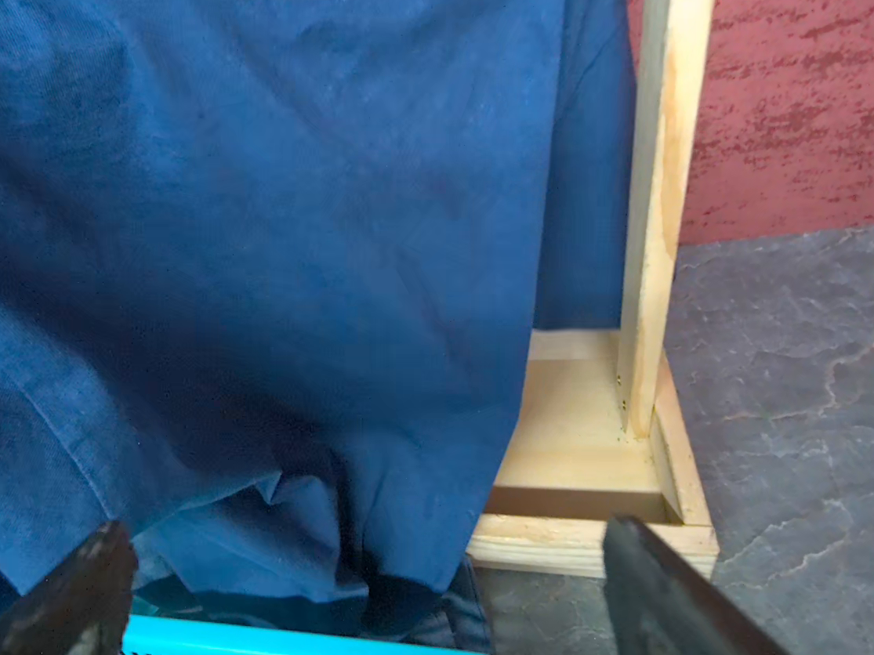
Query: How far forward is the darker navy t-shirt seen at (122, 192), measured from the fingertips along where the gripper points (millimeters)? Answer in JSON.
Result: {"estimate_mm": 179}
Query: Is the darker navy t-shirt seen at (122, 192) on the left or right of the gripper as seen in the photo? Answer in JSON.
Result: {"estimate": "left"}
